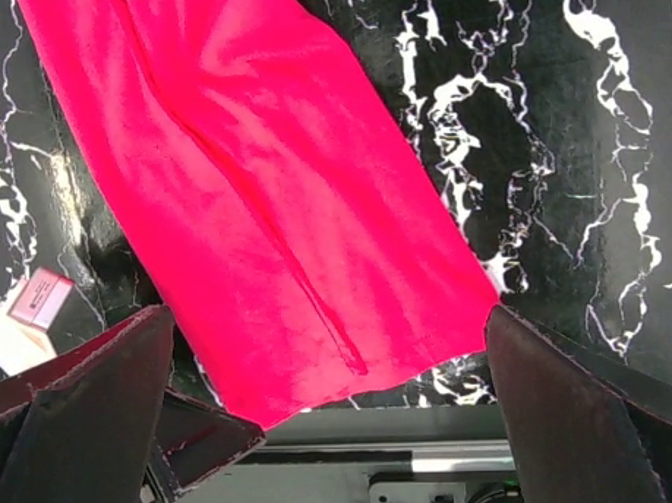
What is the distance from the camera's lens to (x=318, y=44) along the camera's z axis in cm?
32.9

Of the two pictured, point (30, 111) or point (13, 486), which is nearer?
point (13, 486)

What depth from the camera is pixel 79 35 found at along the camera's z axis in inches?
13.45

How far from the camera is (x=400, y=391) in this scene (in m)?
0.397

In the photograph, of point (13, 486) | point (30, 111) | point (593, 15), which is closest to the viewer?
point (13, 486)

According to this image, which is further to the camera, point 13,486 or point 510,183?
point 510,183

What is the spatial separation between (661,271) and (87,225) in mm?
373

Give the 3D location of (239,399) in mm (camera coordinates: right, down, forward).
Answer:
(-66, 102, 395)

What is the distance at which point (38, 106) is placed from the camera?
0.373m

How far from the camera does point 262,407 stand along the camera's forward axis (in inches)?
15.52

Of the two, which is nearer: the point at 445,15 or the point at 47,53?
the point at 445,15

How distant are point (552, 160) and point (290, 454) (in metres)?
0.279

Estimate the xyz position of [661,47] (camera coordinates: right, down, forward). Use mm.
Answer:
(177, -111, 308)

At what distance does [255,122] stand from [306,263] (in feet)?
0.306

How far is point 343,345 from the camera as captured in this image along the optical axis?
0.375 m

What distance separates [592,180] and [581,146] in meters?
0.021

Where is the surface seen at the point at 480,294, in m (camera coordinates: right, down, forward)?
(0.091, 0.027, 0.360)

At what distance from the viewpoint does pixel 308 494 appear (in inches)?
17.08

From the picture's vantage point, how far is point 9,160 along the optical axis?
38.8 cm

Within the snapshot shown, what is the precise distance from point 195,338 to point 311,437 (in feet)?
0.374

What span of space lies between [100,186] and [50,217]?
55mm

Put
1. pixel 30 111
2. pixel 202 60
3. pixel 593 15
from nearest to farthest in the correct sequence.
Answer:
1. pixel 593 15
2. pixel 202 60
3. pixel 30 111

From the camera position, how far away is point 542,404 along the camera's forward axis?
111 millimetres
